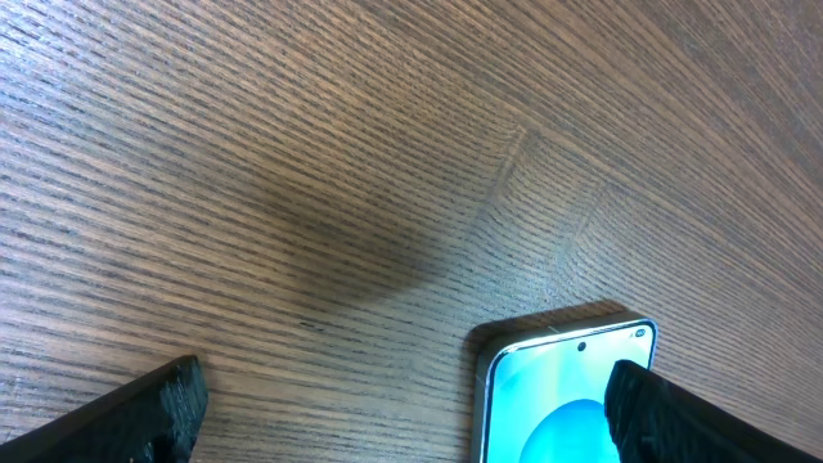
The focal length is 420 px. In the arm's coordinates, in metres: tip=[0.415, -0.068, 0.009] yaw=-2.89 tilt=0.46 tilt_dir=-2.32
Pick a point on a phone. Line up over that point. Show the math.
Phone: at (544, 368)
Spot straight below the gripper: (377, 338)
Offset right in the picture ≈ 0.052 m
Offset up in the picture ≈ -0.015 m
Picture right, in the arm's axes = (cos(yaw), sin(yaw)) = (cos(-2.89), sin(-2.89)) = (-0.969, -0.249)
Picture up, in the arm's axes = (-sin(yaw), cos(yaw)) = (0.249, -0.969)
Move = offset right × picture right + offset up × picture up = 0.052 × (-0.969, -0.249) + (-0.015) × (0.249, -0.969) = (-0.054, 0.002) m
Target = tip + move = (0.415, -0.068) + (-0.054, 0.002) = (0.361, -0.066) m
Distance to move = √((-0.054)² + 0.002²) = 0.054 m
Lined up already (within 0.02 m)? 0.054 ≥ 0.02, so no
